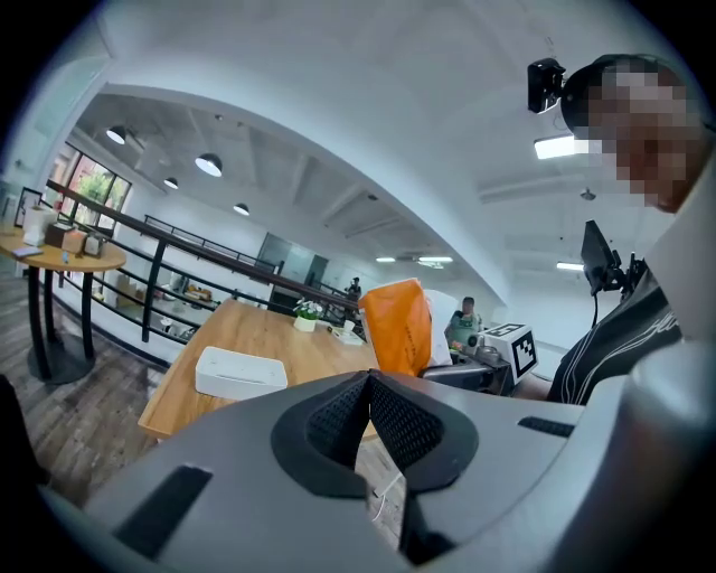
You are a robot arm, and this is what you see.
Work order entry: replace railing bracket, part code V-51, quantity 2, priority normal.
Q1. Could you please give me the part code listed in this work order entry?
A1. V-51

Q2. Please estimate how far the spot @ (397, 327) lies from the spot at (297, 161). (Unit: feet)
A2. approximately 16.4 ft

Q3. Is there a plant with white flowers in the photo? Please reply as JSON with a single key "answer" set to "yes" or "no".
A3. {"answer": "yes"}

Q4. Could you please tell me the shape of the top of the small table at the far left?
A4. The top of that small table is round.

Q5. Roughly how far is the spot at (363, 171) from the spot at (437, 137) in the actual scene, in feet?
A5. approximately 5.2 ft

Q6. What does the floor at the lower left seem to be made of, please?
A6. It seems to be made of wood or wood-look planks.

